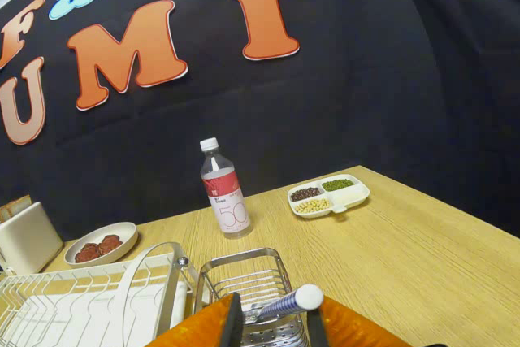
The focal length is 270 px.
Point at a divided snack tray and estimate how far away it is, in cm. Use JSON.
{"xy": [345, 198], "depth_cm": 48.3}
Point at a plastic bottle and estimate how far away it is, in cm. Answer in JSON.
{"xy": [218, 167], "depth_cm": 43.5}
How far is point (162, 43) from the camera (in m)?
0.59
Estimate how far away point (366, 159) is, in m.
0.76
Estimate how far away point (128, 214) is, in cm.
72.7
